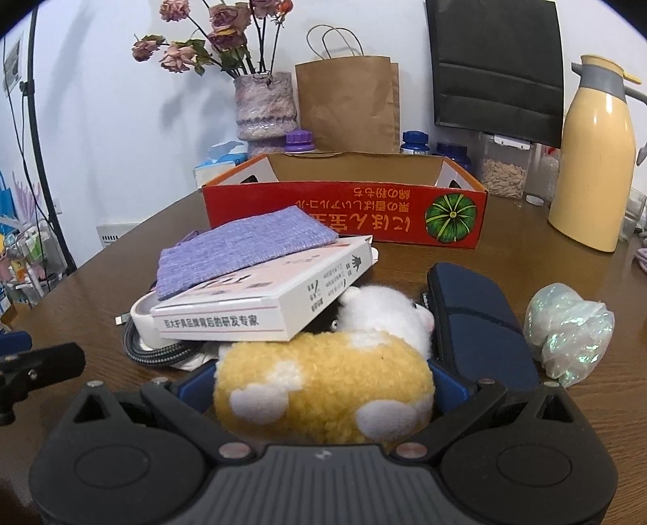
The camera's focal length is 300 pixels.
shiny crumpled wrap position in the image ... [570, 335]
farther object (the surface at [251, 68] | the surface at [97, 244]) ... The surface at [97, 244].
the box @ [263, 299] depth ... 11.9 cm.
